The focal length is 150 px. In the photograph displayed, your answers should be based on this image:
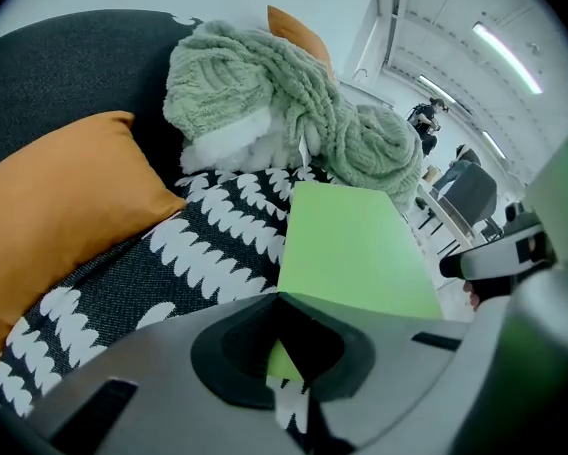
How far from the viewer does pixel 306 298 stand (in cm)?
10.2

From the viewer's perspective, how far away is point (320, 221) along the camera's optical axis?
6.33 inches

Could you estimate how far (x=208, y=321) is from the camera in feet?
0.20

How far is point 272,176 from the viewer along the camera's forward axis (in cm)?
24.6

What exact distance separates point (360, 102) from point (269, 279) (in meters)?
1.35

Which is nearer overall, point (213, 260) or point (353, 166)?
point (213, 260)

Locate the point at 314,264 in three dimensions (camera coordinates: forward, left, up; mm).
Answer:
(135, -28, -34)

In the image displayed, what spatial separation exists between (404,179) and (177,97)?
1.392ft

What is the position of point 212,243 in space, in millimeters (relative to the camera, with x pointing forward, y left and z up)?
(144, 73, -17)

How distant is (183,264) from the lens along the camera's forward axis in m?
0.12

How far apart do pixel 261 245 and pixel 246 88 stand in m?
0.21

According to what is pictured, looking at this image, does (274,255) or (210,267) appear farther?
(274,255)

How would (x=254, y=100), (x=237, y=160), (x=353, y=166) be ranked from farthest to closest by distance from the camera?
(x=353, y=166) → (x=237, y=160) → (x=254, y=100)

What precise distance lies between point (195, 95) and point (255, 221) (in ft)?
0.58

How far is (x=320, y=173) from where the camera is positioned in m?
0.29

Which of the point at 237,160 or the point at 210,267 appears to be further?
the point at 237,160

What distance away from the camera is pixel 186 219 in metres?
0.14

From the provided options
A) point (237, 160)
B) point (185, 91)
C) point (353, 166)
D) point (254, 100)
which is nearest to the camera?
point (185, 91)

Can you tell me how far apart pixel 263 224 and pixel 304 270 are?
78 millimetres

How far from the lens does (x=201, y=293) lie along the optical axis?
110 millimetres

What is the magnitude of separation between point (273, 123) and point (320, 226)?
18.2cm

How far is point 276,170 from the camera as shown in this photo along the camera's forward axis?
0.25 meters

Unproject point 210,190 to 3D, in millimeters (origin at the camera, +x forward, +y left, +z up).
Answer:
(165, 88, 44)
